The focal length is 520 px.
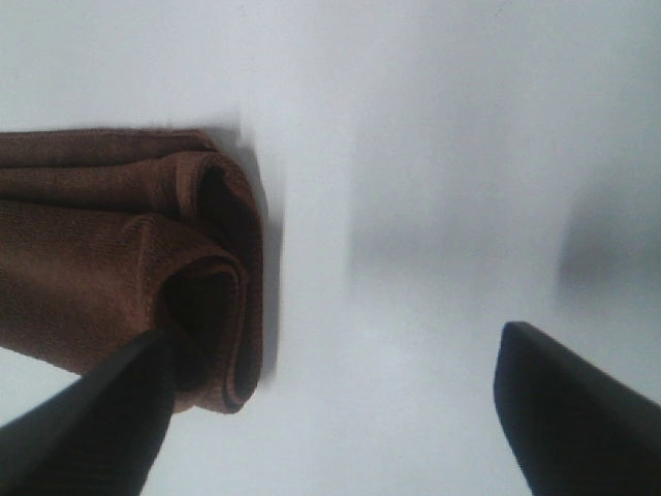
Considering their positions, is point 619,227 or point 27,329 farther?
point 27,329

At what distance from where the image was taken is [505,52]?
0.148 meters

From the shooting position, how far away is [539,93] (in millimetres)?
146

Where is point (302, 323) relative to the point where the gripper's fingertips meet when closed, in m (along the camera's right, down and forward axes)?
(-0.011, 0.004, 0.073)

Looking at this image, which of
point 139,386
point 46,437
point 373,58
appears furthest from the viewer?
point 373,58

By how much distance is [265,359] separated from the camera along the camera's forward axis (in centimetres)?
20.3

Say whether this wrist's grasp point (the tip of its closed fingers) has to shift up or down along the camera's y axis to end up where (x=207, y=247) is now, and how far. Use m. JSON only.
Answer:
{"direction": "up", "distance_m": 0.026}

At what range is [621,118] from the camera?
139 mm

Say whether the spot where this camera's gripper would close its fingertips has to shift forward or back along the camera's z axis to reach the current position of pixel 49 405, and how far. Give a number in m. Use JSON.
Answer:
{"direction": "back", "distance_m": 0.035}

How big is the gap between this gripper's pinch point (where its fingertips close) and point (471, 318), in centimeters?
6.3

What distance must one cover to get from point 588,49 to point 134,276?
148 millimetres

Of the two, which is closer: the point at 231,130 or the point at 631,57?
the point at 631,57

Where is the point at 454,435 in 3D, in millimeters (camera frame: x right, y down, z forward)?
(42, 69, 174)

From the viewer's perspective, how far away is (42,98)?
229 millimetres

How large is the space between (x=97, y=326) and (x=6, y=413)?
0.492ft

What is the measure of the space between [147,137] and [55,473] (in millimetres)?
151

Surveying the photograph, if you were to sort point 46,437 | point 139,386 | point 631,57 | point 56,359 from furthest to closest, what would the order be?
point 56,359, point 631,57, point 139,386, point 46,437

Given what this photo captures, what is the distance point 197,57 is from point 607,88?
0.449ft

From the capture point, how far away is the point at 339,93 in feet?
0.563

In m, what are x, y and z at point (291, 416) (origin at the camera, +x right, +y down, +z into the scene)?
(-0.015, 0.073, 0.202)

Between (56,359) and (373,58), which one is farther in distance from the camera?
(56,359)

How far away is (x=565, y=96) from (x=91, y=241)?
0.514 feet

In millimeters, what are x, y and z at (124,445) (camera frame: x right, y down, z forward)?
(-38, 39, 95)

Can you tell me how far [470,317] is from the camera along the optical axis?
165 mm

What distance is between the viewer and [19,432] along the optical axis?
0.077m

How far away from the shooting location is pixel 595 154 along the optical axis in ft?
0.470

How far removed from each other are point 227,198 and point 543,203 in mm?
104
